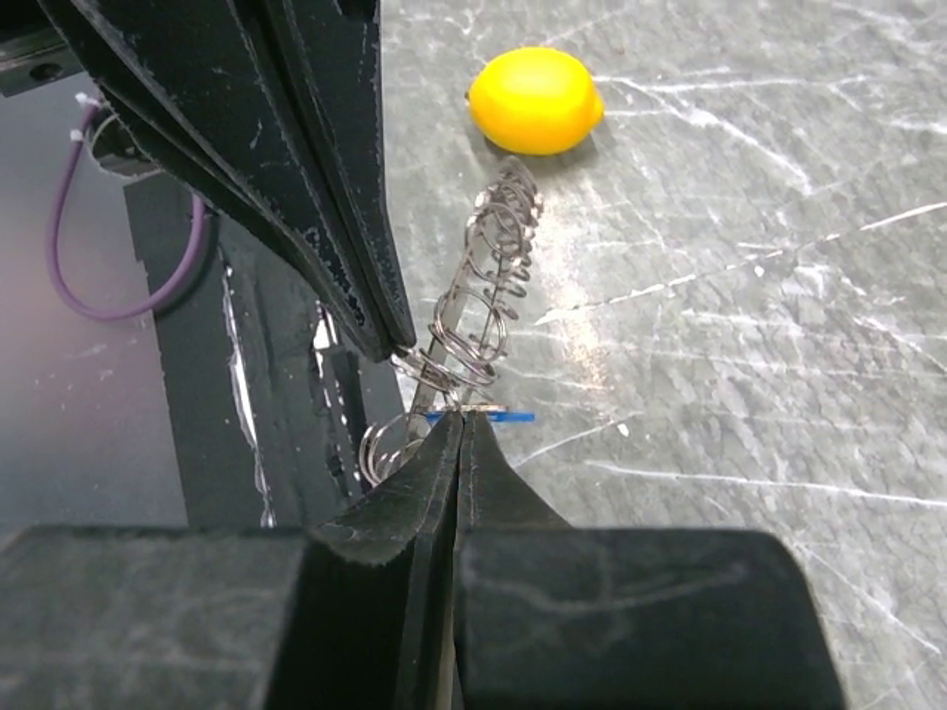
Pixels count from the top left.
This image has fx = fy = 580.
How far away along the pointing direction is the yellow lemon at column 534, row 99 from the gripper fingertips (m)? 0.280 meters forward.
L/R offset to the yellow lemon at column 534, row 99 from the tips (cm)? Should be 3.5 centimeters right.
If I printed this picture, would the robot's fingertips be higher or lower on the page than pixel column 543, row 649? In the picture, the robot's fingertips appear higher than pixel column 543, row 649.
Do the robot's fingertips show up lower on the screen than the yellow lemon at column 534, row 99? Yes.
